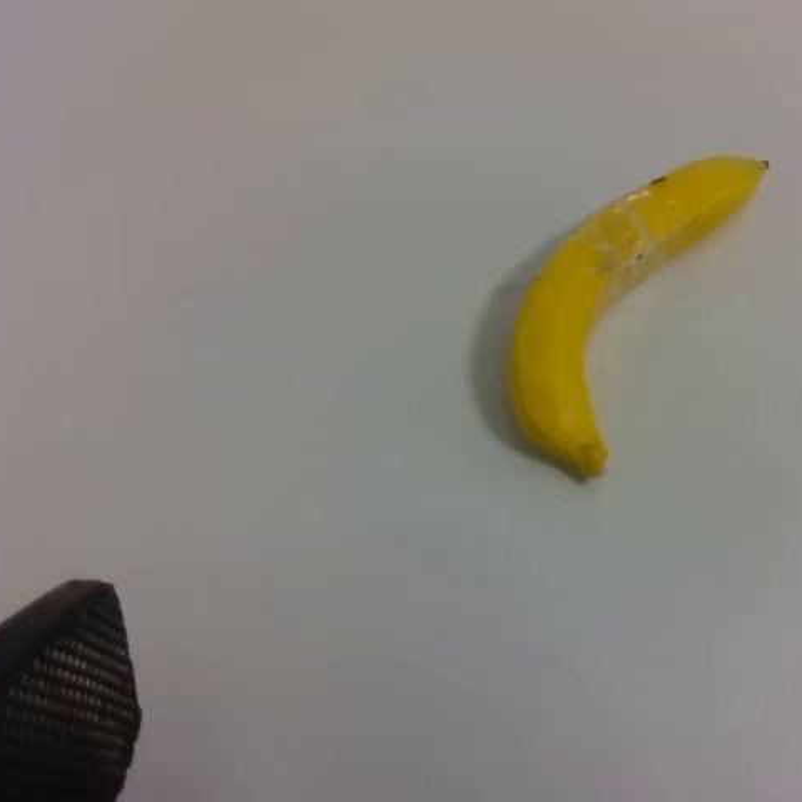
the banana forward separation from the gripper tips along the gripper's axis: 30.7 cm
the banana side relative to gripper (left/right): right
